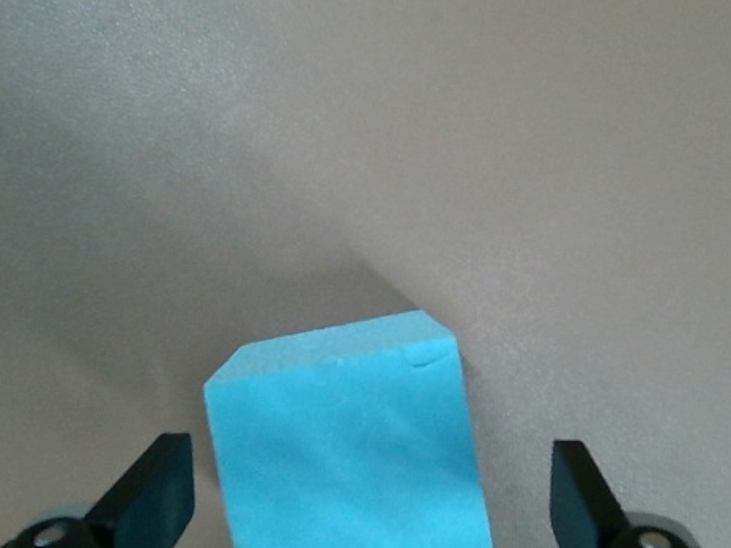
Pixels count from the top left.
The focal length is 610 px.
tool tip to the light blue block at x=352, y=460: 1.1 in
